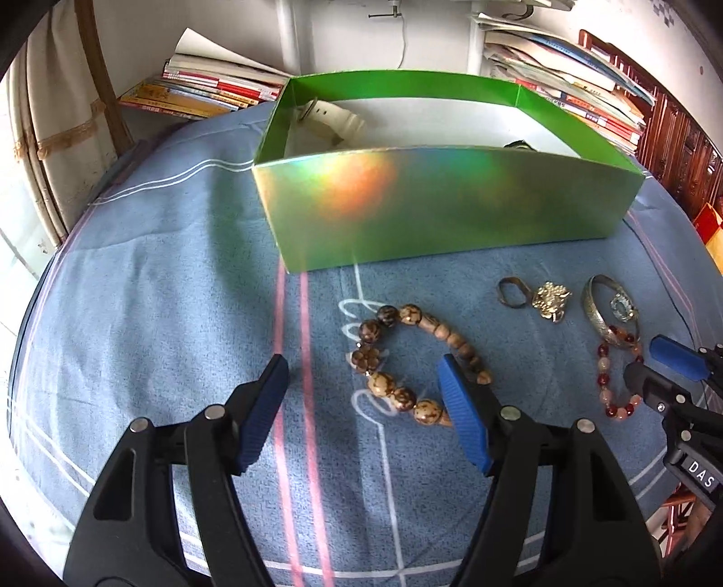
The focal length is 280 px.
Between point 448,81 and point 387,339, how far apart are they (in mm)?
280

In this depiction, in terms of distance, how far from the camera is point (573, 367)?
11.7 cm

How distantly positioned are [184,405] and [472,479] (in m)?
0.144

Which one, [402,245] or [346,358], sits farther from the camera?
[402,245]

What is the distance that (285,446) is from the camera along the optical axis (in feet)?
0.343

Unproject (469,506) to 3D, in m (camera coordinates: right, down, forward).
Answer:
(0.047, 0.095, 0.085)

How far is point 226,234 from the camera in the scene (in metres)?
0.181

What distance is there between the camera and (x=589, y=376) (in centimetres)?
11.2

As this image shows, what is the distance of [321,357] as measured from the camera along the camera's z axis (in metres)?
0.130

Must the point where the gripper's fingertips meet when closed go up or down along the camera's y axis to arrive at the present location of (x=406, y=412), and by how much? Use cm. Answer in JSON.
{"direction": "down", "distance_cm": 2.1}

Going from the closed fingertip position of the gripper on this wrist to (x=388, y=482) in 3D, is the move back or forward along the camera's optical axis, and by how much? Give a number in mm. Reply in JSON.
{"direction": "back", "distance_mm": 35}

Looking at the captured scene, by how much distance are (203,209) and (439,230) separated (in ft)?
0.609

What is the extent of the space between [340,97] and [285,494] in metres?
0.323

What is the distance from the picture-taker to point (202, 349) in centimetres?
13.2

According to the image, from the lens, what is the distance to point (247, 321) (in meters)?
0.141

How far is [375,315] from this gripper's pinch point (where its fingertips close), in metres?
0.024

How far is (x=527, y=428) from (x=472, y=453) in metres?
0.018

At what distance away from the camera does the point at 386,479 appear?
9.6 centimetres

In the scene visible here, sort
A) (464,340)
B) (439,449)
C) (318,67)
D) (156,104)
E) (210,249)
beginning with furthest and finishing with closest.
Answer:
(318,67), (156,104), (210,249), (464,340), (439,449)

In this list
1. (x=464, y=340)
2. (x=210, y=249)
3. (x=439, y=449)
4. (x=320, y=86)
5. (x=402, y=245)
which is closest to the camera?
(x=439, y=449)

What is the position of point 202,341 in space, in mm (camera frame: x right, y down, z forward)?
(-88, 30, 135)

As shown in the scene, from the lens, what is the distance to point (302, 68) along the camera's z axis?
16.40 inches

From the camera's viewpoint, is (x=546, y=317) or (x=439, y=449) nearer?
(x=439, y=449)

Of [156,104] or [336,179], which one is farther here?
[156,104]

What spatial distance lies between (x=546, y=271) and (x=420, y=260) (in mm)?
89

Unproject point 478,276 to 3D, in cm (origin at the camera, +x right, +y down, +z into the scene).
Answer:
(7.0, -0.6, 15.5)

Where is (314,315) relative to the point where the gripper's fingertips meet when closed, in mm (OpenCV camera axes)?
(-24, -20, 14)
